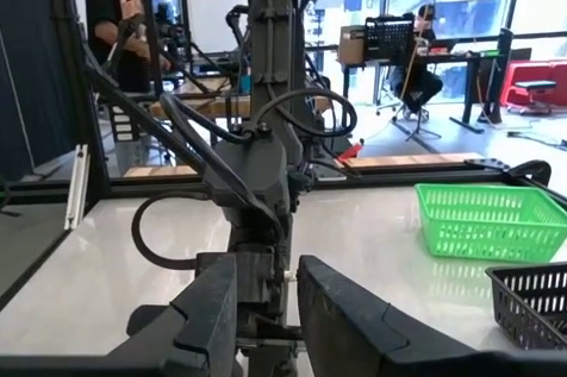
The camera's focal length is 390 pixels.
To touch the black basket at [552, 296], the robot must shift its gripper 279 millimetres to the right, 143 millimetres down and 207 millimetres forward.
